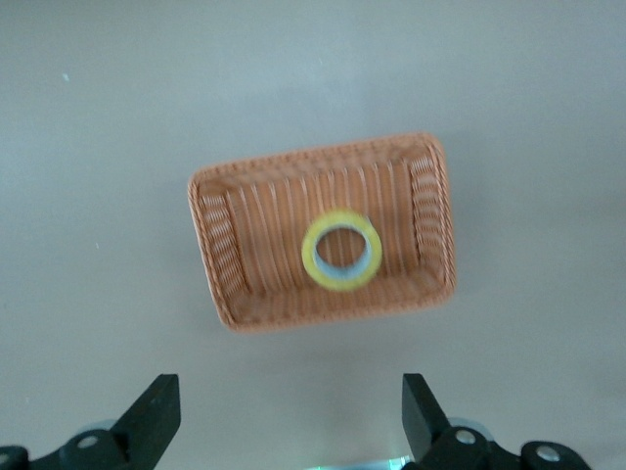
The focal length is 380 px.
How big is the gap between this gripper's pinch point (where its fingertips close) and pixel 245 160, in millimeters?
380

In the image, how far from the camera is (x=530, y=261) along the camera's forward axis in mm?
584

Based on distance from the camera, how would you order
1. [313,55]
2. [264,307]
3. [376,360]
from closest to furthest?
[313,55] < [264,307] < [376,360]

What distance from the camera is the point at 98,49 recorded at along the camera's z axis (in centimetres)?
51.9

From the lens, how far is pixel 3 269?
0.594 meters

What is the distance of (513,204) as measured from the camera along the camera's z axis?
1.849ft

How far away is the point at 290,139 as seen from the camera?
546mm

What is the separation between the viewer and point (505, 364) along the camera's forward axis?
24.59 inches

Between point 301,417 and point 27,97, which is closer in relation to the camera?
point 27,97

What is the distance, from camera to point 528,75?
522 mm

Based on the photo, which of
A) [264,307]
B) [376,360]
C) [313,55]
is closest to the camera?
[313,55]

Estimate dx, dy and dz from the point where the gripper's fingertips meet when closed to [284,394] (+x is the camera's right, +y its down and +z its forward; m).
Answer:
(-0.044, 0.200, 0.476)

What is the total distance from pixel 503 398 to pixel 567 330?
6.08 inches

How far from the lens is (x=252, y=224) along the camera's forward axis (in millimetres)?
574

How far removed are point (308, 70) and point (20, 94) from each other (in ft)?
1.345

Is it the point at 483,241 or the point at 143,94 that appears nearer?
the point at 143,94

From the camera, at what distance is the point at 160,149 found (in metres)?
0.549

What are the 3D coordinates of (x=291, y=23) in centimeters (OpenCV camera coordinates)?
(-3.3, -29.2, 51.0)

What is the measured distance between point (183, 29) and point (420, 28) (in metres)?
0.322

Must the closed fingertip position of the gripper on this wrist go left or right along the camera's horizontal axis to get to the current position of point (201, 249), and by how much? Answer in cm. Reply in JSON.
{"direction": "left", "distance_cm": 14.6}

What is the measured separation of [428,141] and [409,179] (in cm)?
8.0

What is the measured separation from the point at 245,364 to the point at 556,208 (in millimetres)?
546

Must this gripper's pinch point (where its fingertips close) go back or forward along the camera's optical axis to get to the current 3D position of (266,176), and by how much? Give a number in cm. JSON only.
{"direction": "forward", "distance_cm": 37.3}

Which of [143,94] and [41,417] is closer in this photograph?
[143,94]

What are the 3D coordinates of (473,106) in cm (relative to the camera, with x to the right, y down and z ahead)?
(22.3, -18.8, 53.2)

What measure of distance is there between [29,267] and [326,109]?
52.2 cm

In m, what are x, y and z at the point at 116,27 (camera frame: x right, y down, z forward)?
(-0.272, -0.288, 0.512)
